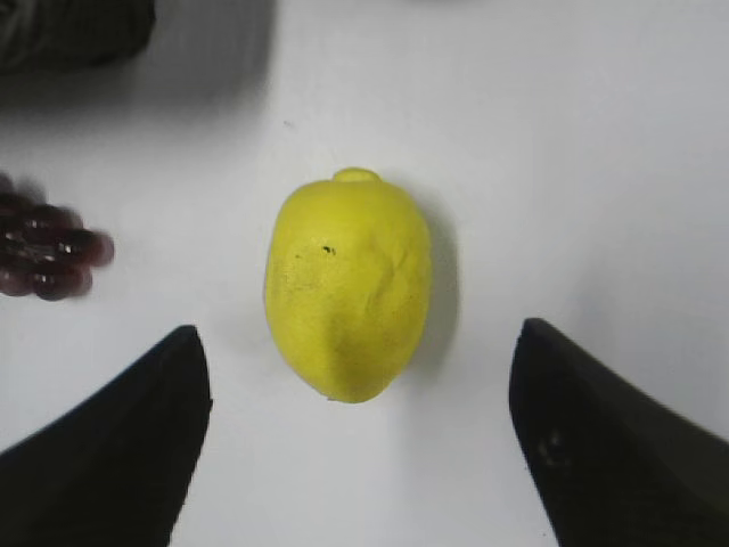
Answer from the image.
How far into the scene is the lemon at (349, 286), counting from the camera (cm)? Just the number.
17.1

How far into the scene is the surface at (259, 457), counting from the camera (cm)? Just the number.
22.4

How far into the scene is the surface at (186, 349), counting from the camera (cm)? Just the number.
10.6

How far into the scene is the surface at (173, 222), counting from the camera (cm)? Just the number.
22.5

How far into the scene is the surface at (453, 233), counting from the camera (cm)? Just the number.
20.3

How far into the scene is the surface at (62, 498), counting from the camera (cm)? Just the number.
6.4

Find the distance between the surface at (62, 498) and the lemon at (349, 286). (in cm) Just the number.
11.2

